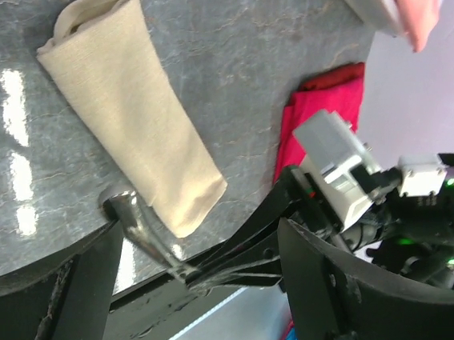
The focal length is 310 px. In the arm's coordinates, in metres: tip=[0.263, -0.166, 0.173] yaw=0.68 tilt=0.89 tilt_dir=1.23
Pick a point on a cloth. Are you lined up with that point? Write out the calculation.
Cloth: at (99, 58)
Going straight down, the gripper lands at: (53, 145)
Offset right in the picture: about 0.032 m
Offset up in the picture: about 0.065 m
Picture right, in the arm's axes = (cos(yaw), sin(yaw)) = (cos(0.68), sin(0.68)) = (0.778, 0.629)
Picture up, in the arm's axes = (-sin(yaw), cos(yaw)) = (-0.629, 0.778)
Move = offset right * picture right + offset up * picture up = 0.032 * (0.778, 0.629) + 0.065 * (-0.629, 0.778) = (-0.016, 0.071) m
Target = tip + move = (0.263, -0.166) + (-0.016, 0.071) = (0.247, -0.095) m
Length of the move = sqrt((-0.016)^2 + 0.071^2) = 0.073 m
Lined up (within 0.02 m)? 0.073 >= 0.02, so no
